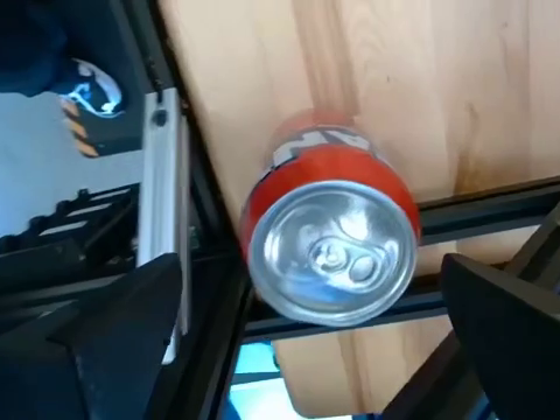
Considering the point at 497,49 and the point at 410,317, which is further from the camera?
the point at 410,317

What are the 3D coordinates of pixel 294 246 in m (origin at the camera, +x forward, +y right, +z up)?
(0.123, 0.005, -0.012)

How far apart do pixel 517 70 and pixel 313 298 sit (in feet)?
0.583

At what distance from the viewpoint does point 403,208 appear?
118 mm

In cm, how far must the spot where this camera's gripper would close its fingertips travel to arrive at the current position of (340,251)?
1.6

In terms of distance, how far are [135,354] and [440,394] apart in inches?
3.79

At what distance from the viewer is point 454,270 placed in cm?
10.2

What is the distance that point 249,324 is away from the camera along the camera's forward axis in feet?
0.867

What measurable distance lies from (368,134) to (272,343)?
17.4cm

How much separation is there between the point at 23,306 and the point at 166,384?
0.628ft

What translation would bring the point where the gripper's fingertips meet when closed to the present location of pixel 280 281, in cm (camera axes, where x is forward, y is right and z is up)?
(1.9, -1.0, -0.6)

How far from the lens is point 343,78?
0.713 ft

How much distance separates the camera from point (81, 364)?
2.46 inches

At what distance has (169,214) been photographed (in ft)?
0.660

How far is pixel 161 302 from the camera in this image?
0.299 ft

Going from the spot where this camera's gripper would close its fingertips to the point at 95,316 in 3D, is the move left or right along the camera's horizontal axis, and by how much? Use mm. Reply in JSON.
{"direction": "left", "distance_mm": 44}

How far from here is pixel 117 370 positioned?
0.240 feet

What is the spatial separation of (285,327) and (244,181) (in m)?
0.105

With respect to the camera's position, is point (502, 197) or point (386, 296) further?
point (502, 197)

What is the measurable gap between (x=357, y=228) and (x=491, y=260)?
0.172 metres

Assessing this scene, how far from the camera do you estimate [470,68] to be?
208mm

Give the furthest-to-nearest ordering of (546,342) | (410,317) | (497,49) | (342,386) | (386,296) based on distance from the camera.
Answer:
(342,386) > (410,317) > (497,49) > (386,296) > (546,342)

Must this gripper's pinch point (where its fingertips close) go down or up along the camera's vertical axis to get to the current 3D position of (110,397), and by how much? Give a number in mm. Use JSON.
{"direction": "down", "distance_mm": 17}

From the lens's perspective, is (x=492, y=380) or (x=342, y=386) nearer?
(x=492, y=380)

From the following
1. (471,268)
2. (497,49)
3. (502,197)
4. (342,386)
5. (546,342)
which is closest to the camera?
(546,342)

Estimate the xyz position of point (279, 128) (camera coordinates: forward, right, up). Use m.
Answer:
(0.232, 0.000, 0.050)

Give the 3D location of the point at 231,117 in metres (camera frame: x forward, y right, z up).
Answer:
(0.233, -0.030, 0.057)
